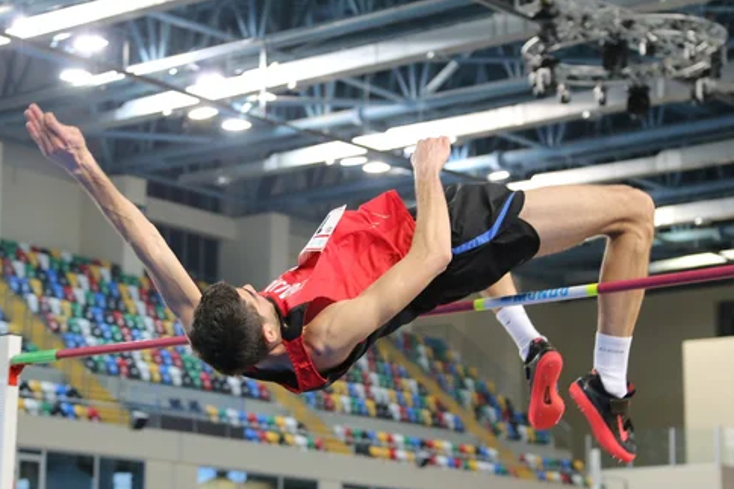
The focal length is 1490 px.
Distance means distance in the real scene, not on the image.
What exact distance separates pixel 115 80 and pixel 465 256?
573 inches

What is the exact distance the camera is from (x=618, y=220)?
4.68m

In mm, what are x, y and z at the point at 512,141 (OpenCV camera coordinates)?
(2190, -1551, 22479)

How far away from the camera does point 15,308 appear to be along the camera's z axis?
19128 mm

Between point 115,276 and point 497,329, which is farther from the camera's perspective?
point 497,329

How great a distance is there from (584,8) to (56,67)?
7.99 metres

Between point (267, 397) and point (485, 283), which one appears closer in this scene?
point (485, 283)

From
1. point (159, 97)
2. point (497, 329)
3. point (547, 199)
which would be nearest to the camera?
point (547, 199)

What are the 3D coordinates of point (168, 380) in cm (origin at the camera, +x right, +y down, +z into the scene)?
(-266, 183, 1991)

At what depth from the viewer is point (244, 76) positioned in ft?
56.4

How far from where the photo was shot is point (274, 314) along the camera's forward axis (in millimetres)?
4198

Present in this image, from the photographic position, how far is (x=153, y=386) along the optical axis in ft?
64.1

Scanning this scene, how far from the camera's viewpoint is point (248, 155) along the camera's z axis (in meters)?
22.6

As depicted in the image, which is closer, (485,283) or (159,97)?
(485,283)

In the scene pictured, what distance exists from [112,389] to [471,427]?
8460 millimetres

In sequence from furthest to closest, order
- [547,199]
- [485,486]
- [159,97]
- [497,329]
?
[497,329] > [485,486] > [159,97] > [547,199]

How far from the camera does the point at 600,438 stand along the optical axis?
16.7 feet

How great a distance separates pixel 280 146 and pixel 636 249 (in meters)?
16.9

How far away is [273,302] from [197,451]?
1455 cm

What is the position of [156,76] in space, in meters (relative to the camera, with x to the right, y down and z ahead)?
(-2.55, -2.03, 17.96)

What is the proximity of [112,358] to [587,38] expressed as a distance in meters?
8.39

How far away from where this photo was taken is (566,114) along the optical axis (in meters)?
18.3

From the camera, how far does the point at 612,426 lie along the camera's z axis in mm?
5002
